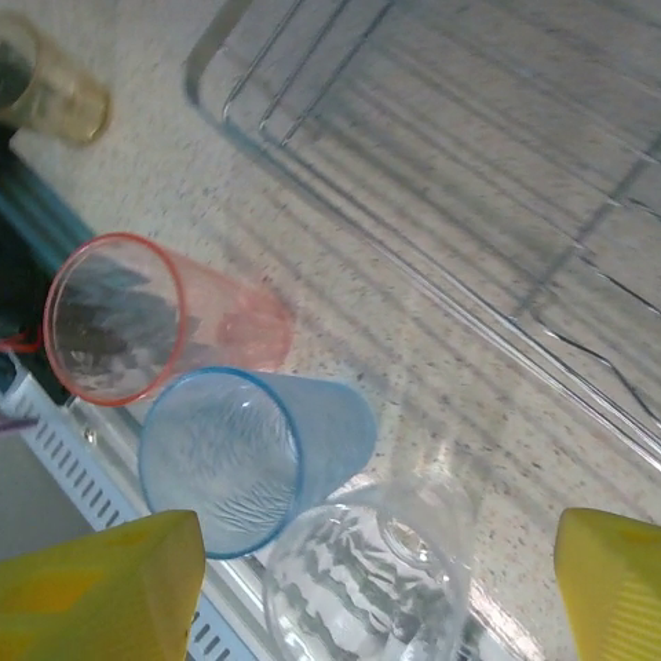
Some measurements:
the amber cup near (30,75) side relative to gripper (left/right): Left
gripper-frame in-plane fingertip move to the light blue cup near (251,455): Left: 7.3 cm and down: 13.5 cm
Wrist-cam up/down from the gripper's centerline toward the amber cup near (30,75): Up
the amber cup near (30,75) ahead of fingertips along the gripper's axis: 35.2 cm
